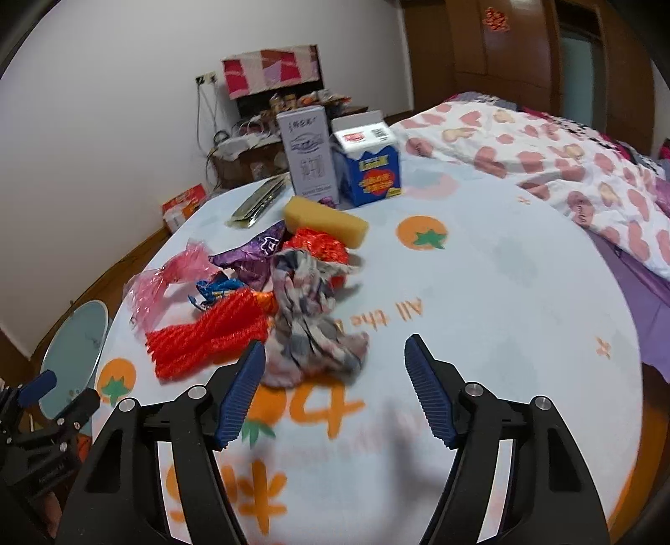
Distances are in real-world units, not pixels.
Q: For the log: distance between the point at (158, 234) and the point at (260, 441)? A rough figure will do.
A: 80 inches.
Q: Is the point at (260, 441) at less than 10 inches from the camera? Answer yes or no.
A: Yes.
Q: Assess if the point at (526, 237) is at a larger distance from the camera than the point at (221, 145). Answer yes or no.
A: No.
Q: Distance between the point at (214, 70) and the point at (301, 351) please
A rough figure will do.
A: 88 inches.
Q: Distance between the point at (221, 145) and the point at (346, 138) please
A rough figure will do.
A: 63 inches.
Q: Give the depth of the point at (214, 70) relative to the camera. A rough figure will do.
A: 55 inches.
